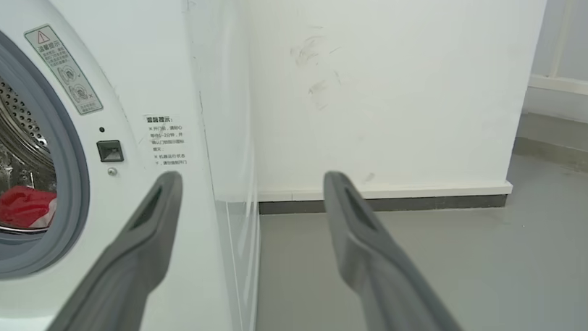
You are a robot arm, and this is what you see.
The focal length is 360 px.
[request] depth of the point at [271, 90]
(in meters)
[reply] 0.924 m from the camera.
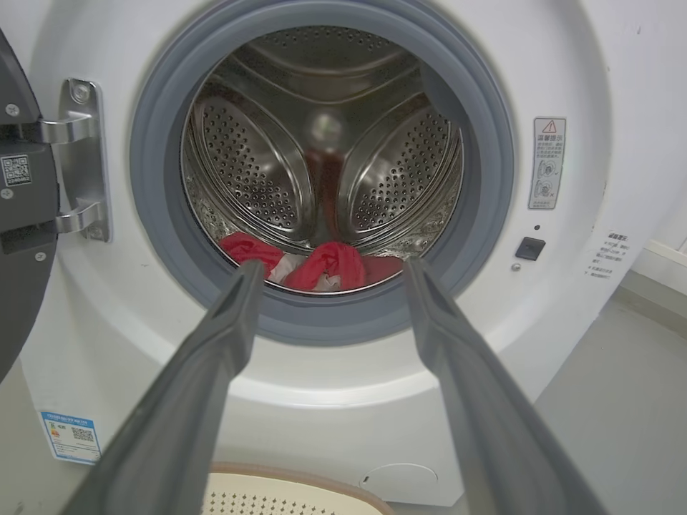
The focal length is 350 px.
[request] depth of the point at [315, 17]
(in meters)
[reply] 0.249 m from the camera.
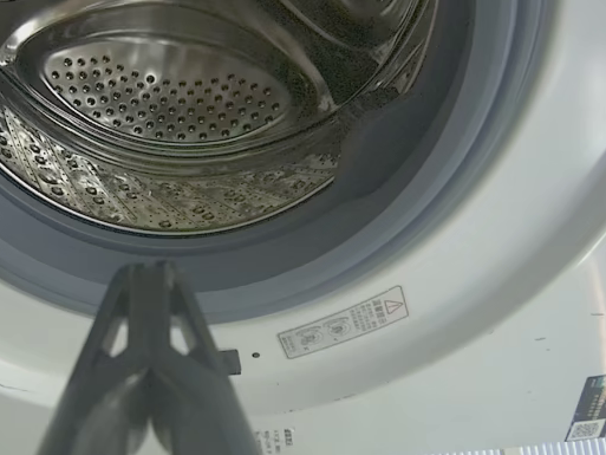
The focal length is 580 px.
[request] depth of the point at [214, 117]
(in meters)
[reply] 0.727 m from the camera.
